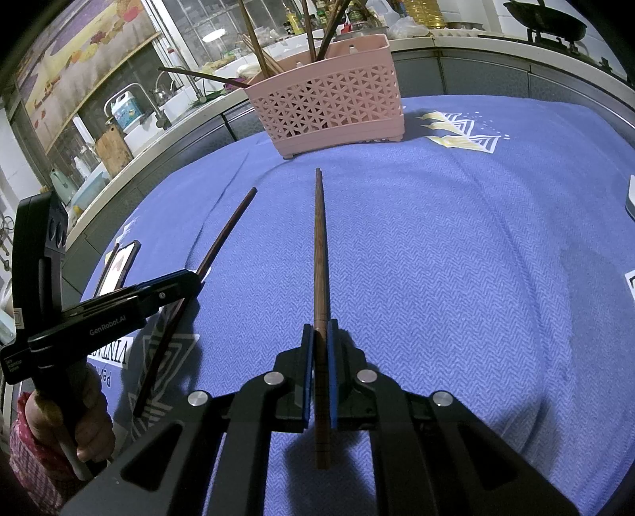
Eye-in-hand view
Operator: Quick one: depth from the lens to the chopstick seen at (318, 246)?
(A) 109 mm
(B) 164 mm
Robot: B
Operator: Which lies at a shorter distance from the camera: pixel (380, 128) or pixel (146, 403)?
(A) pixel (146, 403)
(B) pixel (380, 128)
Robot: A
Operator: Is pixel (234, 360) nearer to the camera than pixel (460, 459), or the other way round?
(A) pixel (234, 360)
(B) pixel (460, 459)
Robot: B
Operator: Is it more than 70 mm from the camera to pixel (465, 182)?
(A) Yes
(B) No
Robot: A
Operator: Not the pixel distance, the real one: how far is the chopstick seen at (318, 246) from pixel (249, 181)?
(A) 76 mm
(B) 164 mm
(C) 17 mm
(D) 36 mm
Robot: B
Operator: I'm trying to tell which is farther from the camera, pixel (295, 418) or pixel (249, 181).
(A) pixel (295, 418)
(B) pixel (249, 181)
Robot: B
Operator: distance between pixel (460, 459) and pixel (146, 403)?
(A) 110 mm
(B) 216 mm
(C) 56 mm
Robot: B
